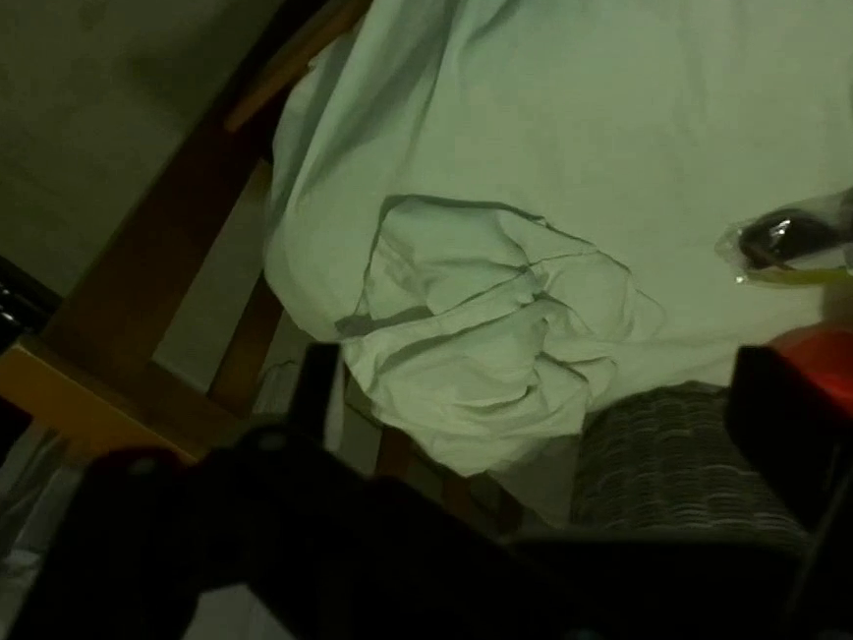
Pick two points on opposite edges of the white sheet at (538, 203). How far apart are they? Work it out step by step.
Actual size ≈ 40.5 cm
Endpoints: (270, 203), (785, 203)
Size in the image = 785 − 270 = 515 px
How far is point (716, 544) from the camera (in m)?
0.095
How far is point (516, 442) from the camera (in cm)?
66.7
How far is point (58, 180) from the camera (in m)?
1.559
